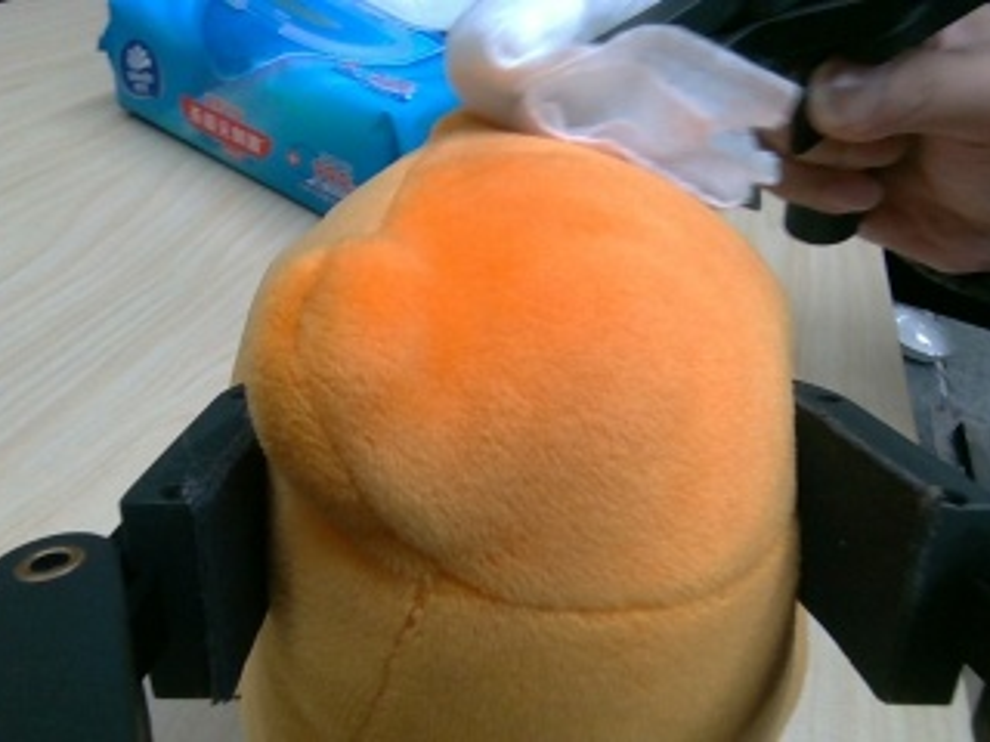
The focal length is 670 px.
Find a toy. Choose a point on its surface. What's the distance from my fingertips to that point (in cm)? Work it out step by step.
Where the fingertips would meet: at (520, 416), depth: about 11.4 cm
Toy: at (536, 449), depth: about 6.4 cm
Ahead = object depth - fingertip depth = 6.4 - 11.4 = -5.0 cm
Right of the fingertips: about -0.3 cm
Down from the fingertips: about 0.0 cm
Distance = sqrt(ahead^2 + right^2 + down^2) = sqrt((-5.0)^2 + (-0.3)^2 + 0.0^2) = 5.0 cm
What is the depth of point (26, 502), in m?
0.191
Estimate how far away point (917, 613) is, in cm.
7.0
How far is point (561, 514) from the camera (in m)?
0.064
